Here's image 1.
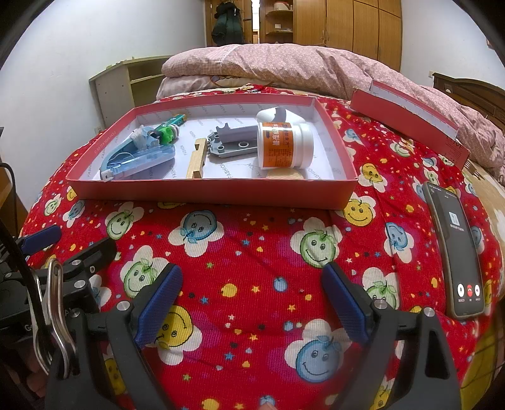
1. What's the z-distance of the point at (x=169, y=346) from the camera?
approx. 83 millimeters
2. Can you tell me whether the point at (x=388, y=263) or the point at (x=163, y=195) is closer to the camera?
the point at (x=388, y=263)
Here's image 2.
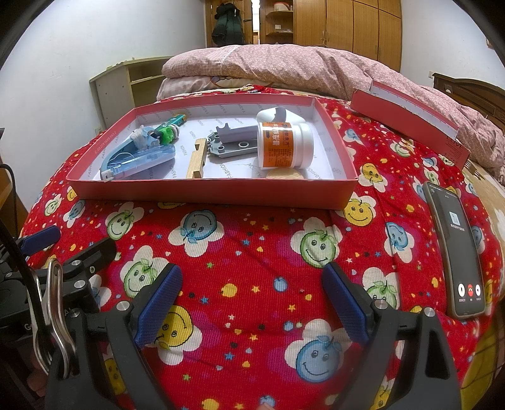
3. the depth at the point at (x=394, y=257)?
approx. 111 millimeters
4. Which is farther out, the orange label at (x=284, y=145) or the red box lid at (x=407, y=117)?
the red box lid
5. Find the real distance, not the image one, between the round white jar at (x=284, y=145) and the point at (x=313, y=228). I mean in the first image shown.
approx. 66 millimeters
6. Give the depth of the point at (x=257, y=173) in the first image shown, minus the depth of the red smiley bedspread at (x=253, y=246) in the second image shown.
41 millimeters
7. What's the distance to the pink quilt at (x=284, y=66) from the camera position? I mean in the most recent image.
approx. 558 millimeters
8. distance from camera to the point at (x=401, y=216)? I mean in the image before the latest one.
approx. 135 millimeters
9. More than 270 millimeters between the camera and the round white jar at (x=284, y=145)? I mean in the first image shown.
no
